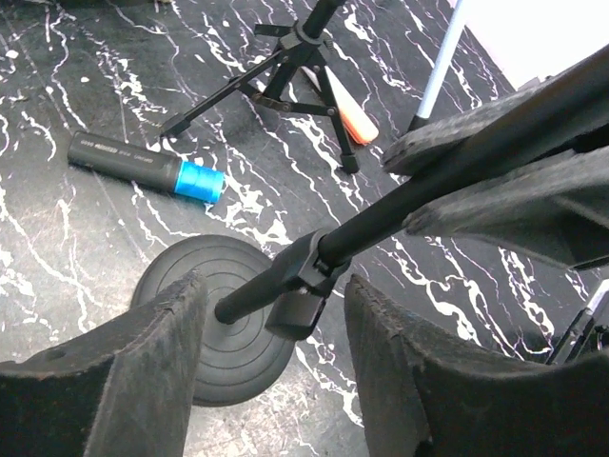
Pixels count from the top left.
What's the depth of the small black tripod in this frame, in centimeters? Roughly is fine. Answer: 30 cm
Estimate the small blue cylinder's real width, not how big it looks in the image. (Unit: centimeters) Roughly is fine. Answer: 3 cm
Tell me how far into the scene the small blue cylinder sits, measured from the camera. (Unit: centimeters) Roughly is fine. Answer: 30 cm
